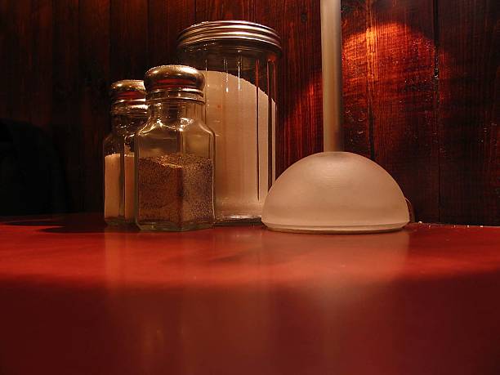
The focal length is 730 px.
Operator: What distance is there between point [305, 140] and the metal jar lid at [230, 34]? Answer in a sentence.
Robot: Measured in 3D, the distance from point [305, 140] to the metal jar lid at [230, 34] is 12.7 cm.
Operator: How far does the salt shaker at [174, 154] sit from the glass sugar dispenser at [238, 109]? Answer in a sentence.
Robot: The distance from the glass sugar dispenser at [238, 109] to the salt shaker at [174, 154] is 6.5 cm.
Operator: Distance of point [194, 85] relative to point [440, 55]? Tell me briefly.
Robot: As the crow flies, point [440, 55] to point [194, 85] is 17.0 cm.
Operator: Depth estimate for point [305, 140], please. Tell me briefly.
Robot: The camera depth at point [305, 140] is 57.2 cm.
